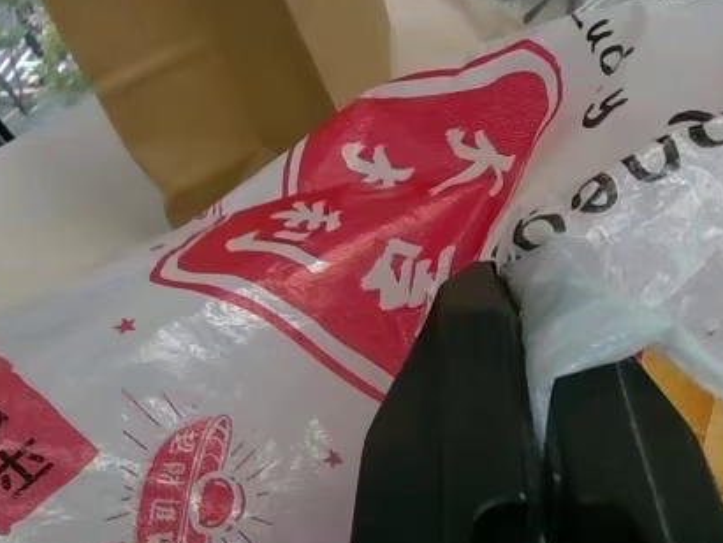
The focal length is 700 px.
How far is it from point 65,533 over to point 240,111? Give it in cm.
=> 20.3 cm
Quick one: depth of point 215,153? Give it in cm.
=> 29.1 cm
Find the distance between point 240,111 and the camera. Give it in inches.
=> 11.0 in
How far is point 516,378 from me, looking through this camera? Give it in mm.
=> 65 mm
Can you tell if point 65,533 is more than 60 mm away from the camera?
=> Yep
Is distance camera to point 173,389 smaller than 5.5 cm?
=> Nope
